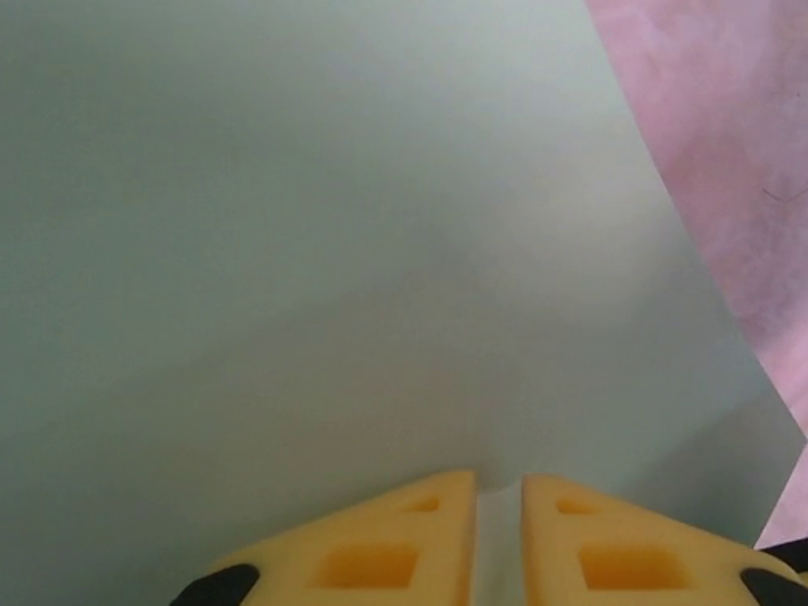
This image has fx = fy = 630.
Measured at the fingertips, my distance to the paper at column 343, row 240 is 2 in.
